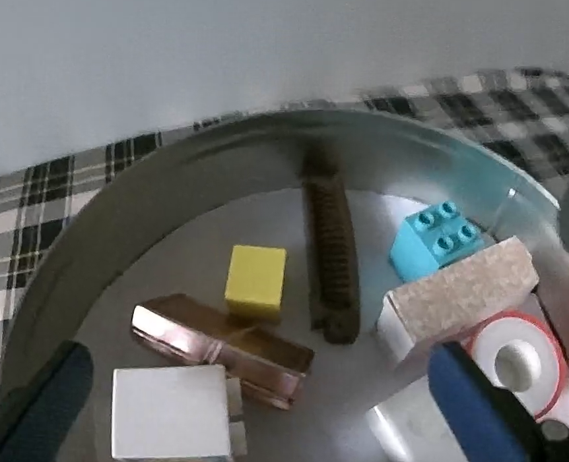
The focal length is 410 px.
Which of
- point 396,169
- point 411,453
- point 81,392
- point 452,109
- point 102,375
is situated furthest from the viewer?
point 452,109

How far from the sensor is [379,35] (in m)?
0.292

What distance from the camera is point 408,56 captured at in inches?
12.46

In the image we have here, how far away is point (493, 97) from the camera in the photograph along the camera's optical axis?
0.337 meters

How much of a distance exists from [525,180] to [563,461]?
0.157m

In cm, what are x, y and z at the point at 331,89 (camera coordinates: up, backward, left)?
(11.7, -32.1, -4.0)

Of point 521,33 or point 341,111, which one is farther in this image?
point 521,33

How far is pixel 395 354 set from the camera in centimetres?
17.1

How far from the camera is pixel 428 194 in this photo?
23.2cm

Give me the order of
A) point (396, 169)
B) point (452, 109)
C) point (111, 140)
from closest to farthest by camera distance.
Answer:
point (396, 169)
point (111, 140)
point (452, 109)

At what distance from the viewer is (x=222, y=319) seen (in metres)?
0.175

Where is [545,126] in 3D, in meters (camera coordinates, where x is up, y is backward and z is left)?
(0.098, -0.317, -0.249)

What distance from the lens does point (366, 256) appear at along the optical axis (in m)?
0.222

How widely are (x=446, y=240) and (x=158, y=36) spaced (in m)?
0.216

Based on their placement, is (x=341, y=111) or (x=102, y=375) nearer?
(x=102, y=375)

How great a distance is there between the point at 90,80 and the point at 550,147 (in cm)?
37.6

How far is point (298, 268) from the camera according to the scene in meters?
0.214

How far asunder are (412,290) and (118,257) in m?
0.142

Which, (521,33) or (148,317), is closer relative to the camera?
(148,317)

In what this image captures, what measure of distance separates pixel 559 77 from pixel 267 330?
0.453 m

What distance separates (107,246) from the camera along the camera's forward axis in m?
0.183

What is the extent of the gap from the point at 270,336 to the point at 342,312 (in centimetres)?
3.5

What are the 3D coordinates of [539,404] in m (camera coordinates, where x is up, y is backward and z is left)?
(-0.077, -0.144, -0.116)
